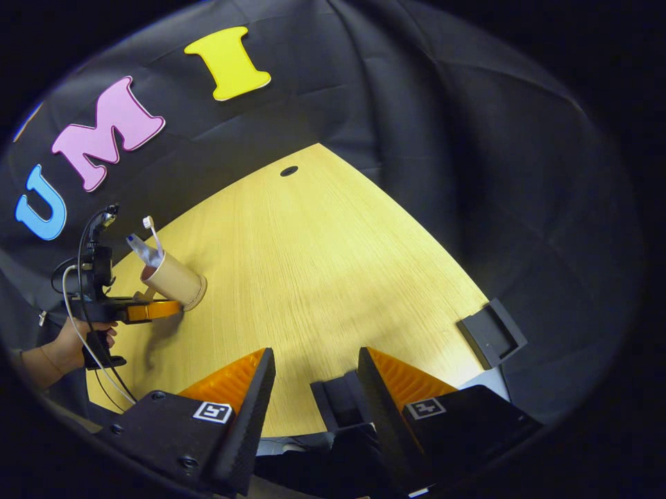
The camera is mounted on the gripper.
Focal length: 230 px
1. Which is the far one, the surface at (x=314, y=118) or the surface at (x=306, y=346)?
the surface at (x=314, y=118)
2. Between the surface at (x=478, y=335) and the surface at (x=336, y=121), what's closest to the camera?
the surface at (x=478, y=335)
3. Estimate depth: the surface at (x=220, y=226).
0.496 meters
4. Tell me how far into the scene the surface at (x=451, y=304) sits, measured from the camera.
0.222 meters
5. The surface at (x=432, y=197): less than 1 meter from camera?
yes
